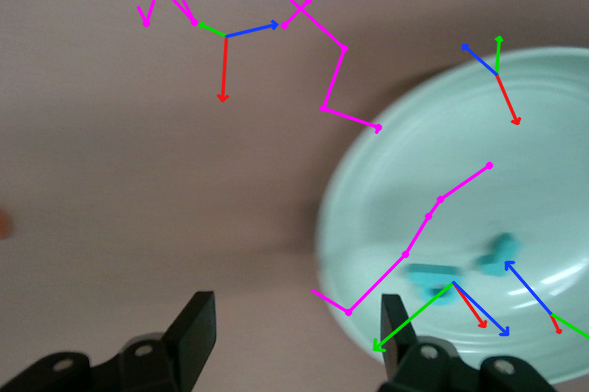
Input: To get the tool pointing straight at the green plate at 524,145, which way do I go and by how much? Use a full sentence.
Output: Pointing the fingers straight at the green plate at 524,145 calls for a shift of 112 mm right and 67 mm up.
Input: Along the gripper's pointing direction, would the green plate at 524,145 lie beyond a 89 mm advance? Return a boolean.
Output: False
